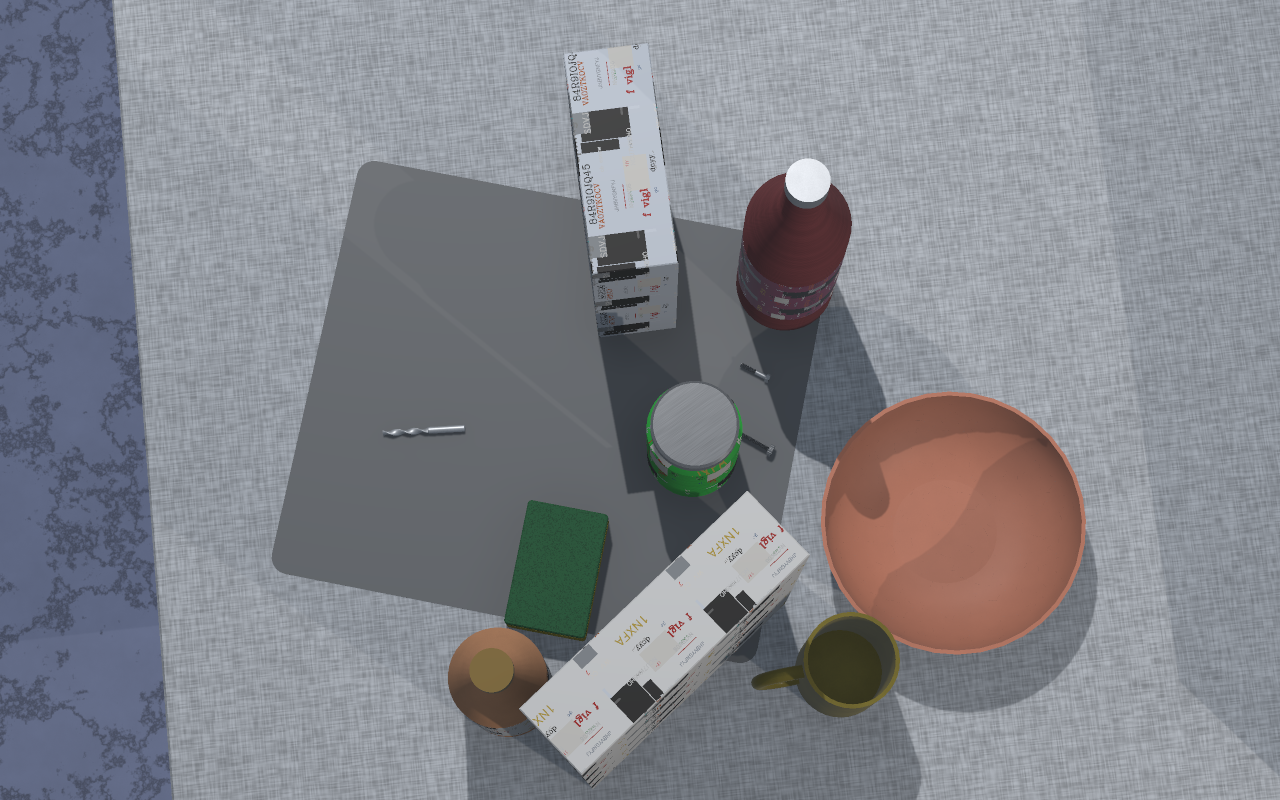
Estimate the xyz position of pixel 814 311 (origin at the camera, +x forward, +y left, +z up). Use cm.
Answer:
(191.4, -13.3, 6.7)

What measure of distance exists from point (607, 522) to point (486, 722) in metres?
0.215

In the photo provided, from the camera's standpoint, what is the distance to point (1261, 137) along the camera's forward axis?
1.982m

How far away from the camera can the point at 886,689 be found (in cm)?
179.2

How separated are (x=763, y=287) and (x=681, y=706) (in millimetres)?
326

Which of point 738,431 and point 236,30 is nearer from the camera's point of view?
point 738,431

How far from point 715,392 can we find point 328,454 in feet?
1.063

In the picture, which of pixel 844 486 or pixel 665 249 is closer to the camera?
pixel 665 249

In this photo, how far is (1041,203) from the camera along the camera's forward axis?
6.474 ft

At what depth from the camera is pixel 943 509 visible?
6.319 ft

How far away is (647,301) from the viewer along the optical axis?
185.1 cm

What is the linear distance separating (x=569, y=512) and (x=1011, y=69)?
0.500 meters

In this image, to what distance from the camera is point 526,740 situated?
1.900 metres

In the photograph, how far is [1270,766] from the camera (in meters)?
1.893

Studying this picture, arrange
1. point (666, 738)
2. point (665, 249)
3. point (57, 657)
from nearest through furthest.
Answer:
point (665, 249) → point (666, 738) → point (57, 657)

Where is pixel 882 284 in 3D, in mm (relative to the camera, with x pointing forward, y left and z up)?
(1962, -189, 90)

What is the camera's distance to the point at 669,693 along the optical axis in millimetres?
1630
